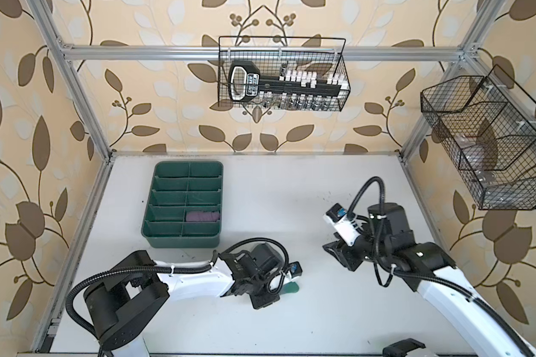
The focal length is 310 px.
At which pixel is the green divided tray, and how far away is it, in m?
(183, 210), 0.982 m
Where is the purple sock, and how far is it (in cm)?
(193, 216), 98.2 cm
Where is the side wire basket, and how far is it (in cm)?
(508, 155), 74.7 cm
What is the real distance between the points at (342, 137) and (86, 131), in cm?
95.0
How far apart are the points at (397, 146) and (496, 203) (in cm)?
60.6
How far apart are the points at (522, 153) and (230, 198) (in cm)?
79.6
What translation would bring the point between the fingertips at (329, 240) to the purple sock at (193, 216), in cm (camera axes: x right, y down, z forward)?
-37.1, -4.5, 18.1
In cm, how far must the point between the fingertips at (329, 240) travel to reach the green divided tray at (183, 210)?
44.5
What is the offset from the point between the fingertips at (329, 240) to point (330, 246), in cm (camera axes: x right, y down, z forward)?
-2.0, 0.0, -8.0
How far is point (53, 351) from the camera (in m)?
0.797
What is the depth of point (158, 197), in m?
1.047
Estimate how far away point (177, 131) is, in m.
1.178
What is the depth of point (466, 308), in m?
0.471
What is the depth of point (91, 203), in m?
1.142
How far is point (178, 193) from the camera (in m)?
1.033
